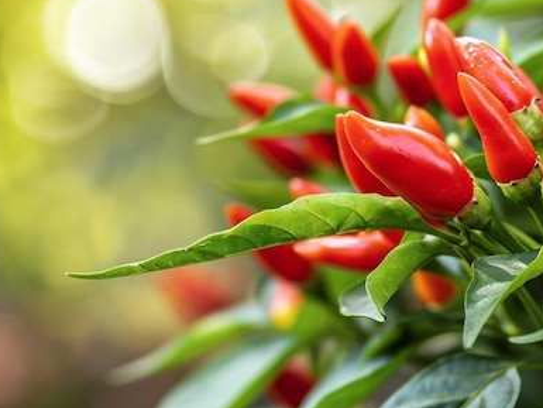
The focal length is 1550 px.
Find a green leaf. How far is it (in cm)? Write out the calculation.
Position in the image: (285, 229)
Opposite edges: (68, 274), (406, 204)
Size in the image = √((406 - 68)² + (274 - 204)²) = 345 px
Physical size ≈ 6.6 cm
Distance from the camera = focal length × physical size / size in the image = 1550 × 6.6 / 345 = 29.7 cm
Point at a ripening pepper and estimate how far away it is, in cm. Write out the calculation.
Position in the image: (416, 168)
Opposite edges: (344, 115), (487, 216)
Size in the image = √((487 - 344)² + (216 - 115)²) = 175 px
Physical size ≈ 3.3 cm
Distance from the camera = focal length × physical size / size in the image = 1550 × 3.3 / 175 = 29.2 cm
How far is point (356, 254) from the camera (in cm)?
33.1
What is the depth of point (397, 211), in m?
0.304
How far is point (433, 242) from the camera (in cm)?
31.1
